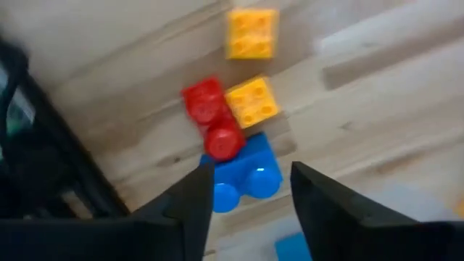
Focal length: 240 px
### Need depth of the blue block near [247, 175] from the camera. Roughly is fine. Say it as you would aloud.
seventeen centimetres

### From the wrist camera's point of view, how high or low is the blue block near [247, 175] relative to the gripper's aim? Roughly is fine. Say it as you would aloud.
three centimetres down

